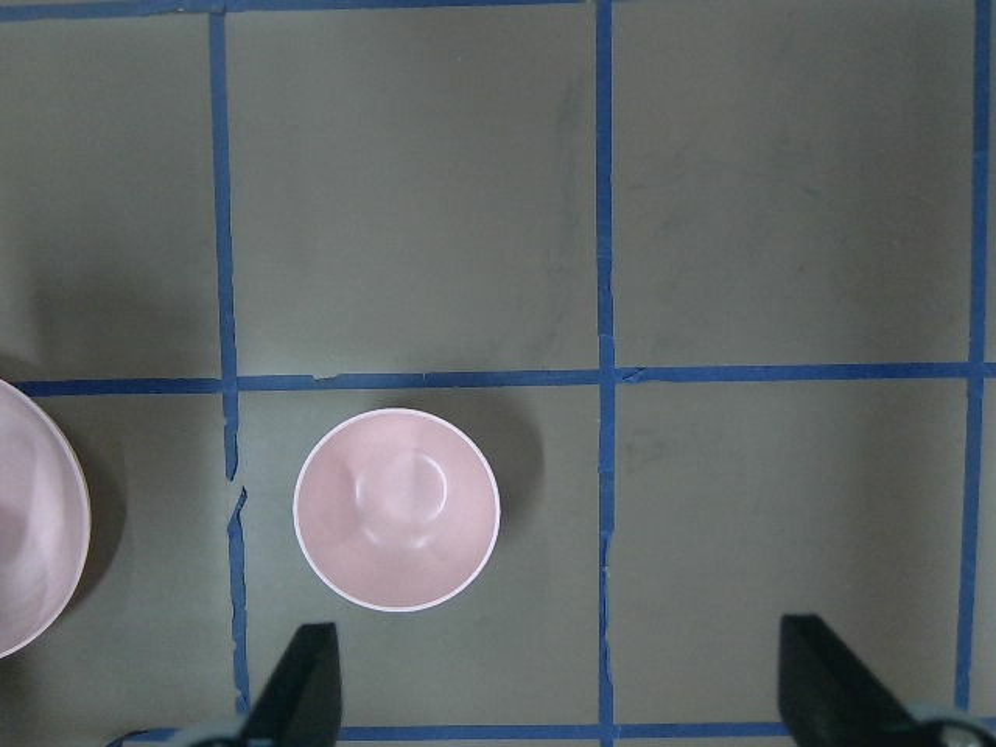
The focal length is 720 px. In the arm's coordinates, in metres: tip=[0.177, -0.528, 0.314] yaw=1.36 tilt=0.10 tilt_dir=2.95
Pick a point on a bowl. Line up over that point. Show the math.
Bowl: at (397, 508)
Spot straight below the gripper: (525, 465)
Offset right in the picture ≈ -0.083 m
Offset up in the picture ≈ -0.026 m
Picture right, in the arm's axes = (cos(yaw), sin(yaw)) = (cos(1.36), sin(1.36)) = (0.209, 0.978)
Picture up, in the arm's axes = (-sin(yaw), cos(yaw)) = (-0.978, 0.209)
Move = offset right · picture right + offset up · picture up = -0.083 · (0.209, 0.978) + (-0.026) · (-0.978, 0.209) = (0.008, -0.087) m
New position = tip + move = (0.177, -0.528) + (0.008, -0.087) = (0.185, -0.615) m
Distance to move = √(0.008² + (-0.087)²) = 0.087 m
Lined up before the move (within 0.02 m)? 0.087 ≥ 0.02, so no
